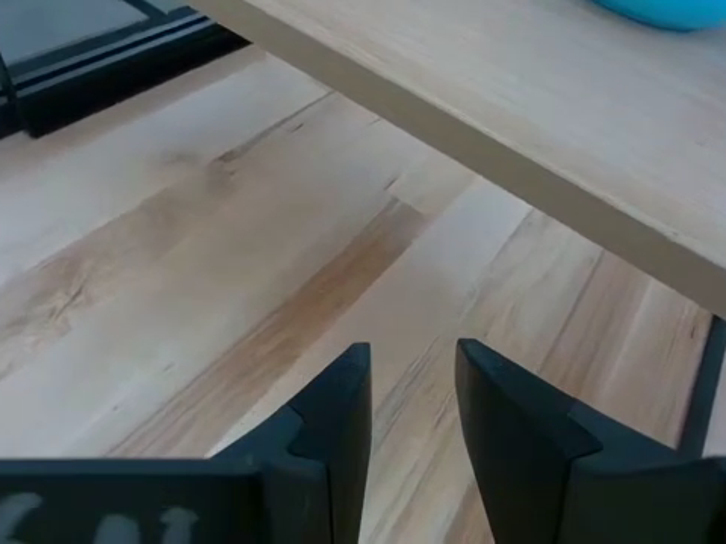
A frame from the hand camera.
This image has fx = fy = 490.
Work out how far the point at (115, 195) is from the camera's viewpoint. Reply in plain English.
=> Close to 280mm.
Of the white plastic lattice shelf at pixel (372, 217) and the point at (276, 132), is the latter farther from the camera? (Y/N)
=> I can't answer that: there isn't a white plastic lattice shelf in the photo.
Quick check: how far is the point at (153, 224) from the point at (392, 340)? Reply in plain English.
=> Approximately 147mm.
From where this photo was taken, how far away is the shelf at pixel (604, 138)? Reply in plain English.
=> Roughly 129mm.
